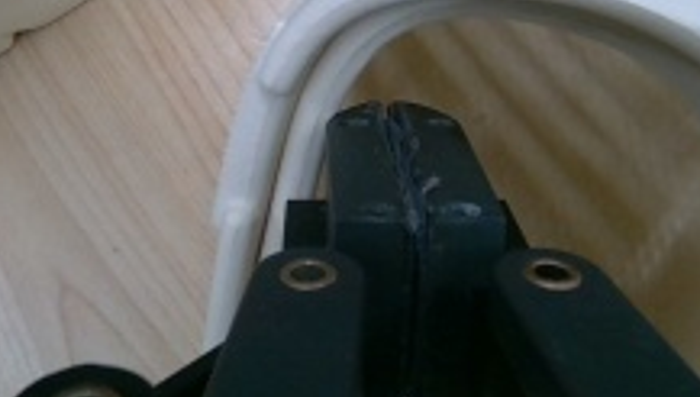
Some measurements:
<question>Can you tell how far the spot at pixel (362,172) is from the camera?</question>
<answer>About 3.6 in.</answer>
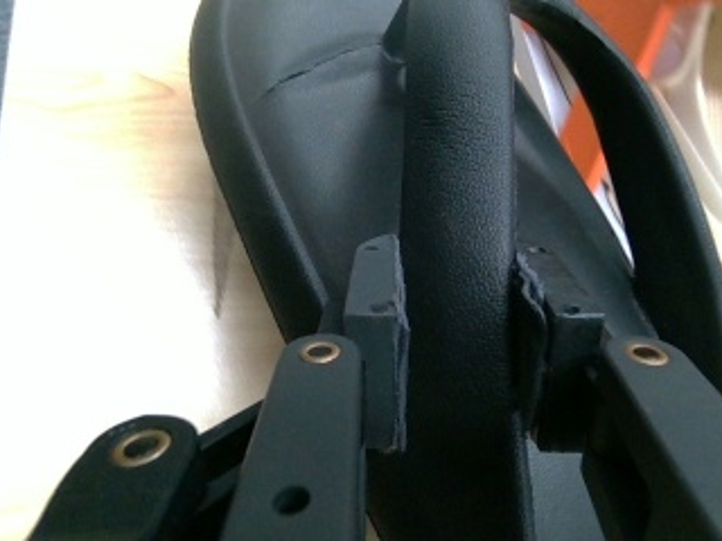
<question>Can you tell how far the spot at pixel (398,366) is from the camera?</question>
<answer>About 3.1 in.</answer>
